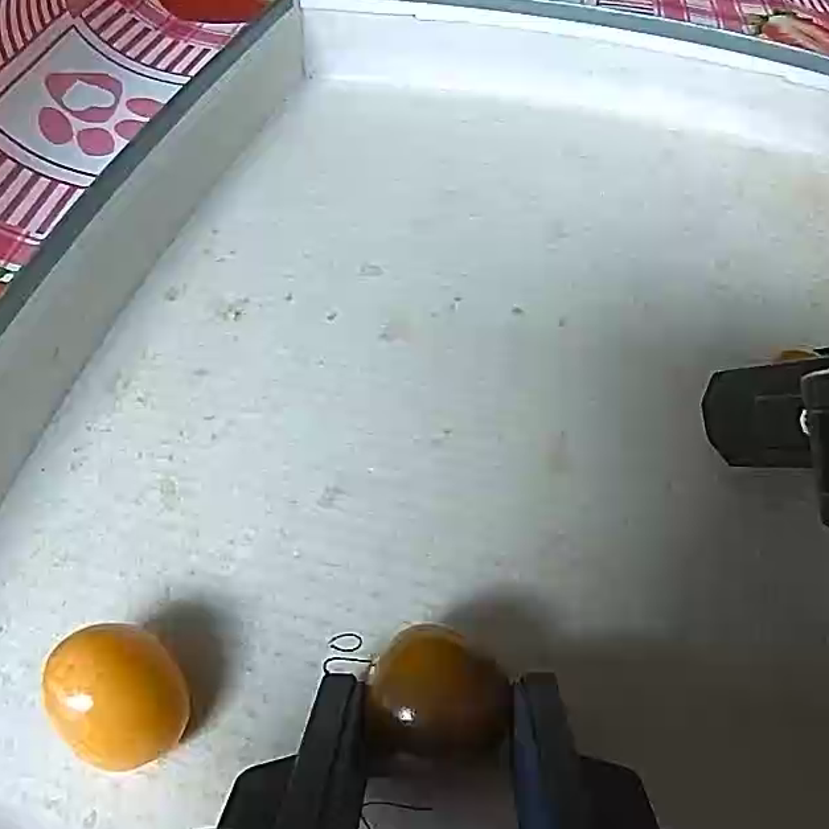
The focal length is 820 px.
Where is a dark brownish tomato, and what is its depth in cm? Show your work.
Position in the image: (435, 688)
Edges: (366, 691), (511, 691)
Size in pixels = 511 − 366 = 145 px
Actual size ≈ 2.1 cm
Distance from the camera = focal length × actual size / size in pixels = 820 × 2.1 / 145 = 11.9 cm
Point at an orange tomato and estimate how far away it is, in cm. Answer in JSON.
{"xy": [115, 696], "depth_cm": 11.1}
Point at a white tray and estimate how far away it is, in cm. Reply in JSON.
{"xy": [511, 274], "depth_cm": 19.1}
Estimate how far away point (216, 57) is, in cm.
20.1
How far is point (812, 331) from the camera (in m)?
0.182
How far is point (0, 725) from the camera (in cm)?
12.7
